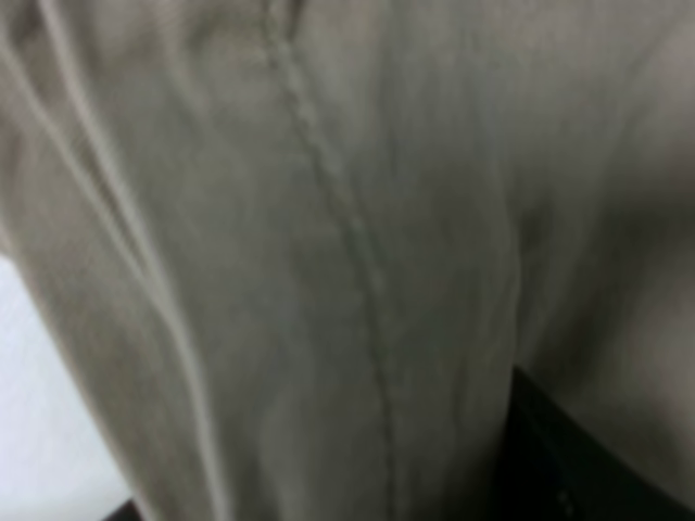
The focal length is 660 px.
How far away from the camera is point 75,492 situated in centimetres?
10.3

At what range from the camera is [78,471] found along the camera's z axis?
0.103 m
